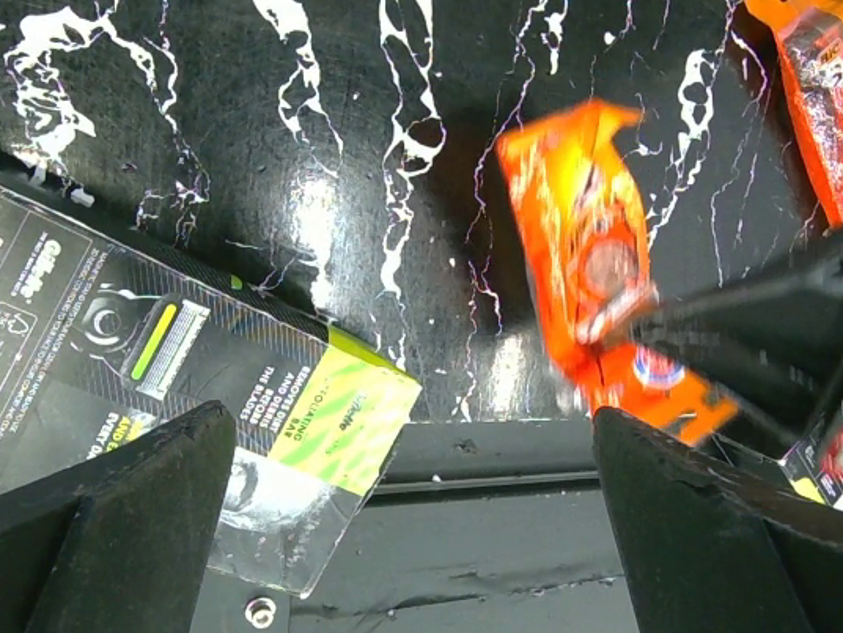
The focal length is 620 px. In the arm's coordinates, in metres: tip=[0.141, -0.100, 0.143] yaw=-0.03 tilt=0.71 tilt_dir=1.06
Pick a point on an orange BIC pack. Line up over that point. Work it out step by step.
Orange BIC pack: at (840, 101)
Spot straight below the gripper: (332, 337)
Offset right in the image ≈ 0.287 m
Offset up in the image ≈ 0.104 m
Image right, in the arm's axes = (cos(yaw), sin(yaw)) = (cos(-0.03), sin(-0.03)) = (1.000, -0.030)
Image up, in the arm's axes = (-sin(yaw), cos(yaw)) = (0.030, 1.000)
Move = offset right * image right + offset up * image up = 0.287 * (1.000, -0.030) + 0.104 * (0.030, 1.000) = (0.290, 0.095) m
Target = tip + move = (0.141, -0.100) + (0.290, 0.095) = (0.431, -0.005) m
Length of the move = sqrt(0.290^2 + 0.095^2) = 0.305 m
Lined up to begin with (within 0.02 m)? 0.305 >= 0.02, so no
